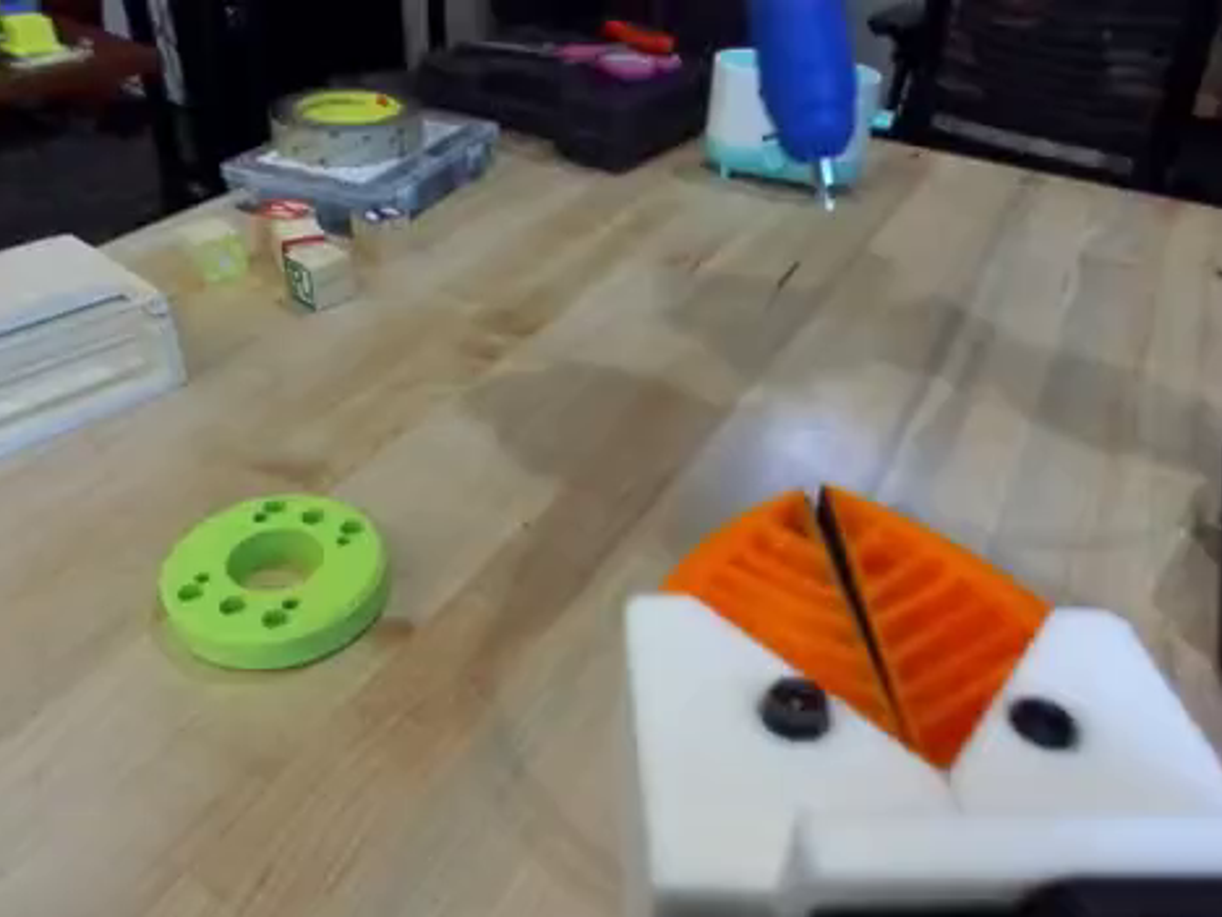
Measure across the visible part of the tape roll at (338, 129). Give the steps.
Actual size ≈ 10.9 cm
Opposite edges: (272, 128), (421, 128)
Size in pixels = 421 - 272 = 149 px
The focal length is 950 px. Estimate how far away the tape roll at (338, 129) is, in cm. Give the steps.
Distance from the camera = focal length × actual size / size in pixels = 950 × 10.9 / 149 = 69.5 cm
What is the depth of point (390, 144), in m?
0.708
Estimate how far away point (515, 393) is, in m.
0.531
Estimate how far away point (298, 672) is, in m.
0.367
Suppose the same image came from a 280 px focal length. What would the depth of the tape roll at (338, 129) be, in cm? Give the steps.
Distance from the camera = focal length × actual size / size in pixels = 280 × 10.9 / 149 = 20.5 cm
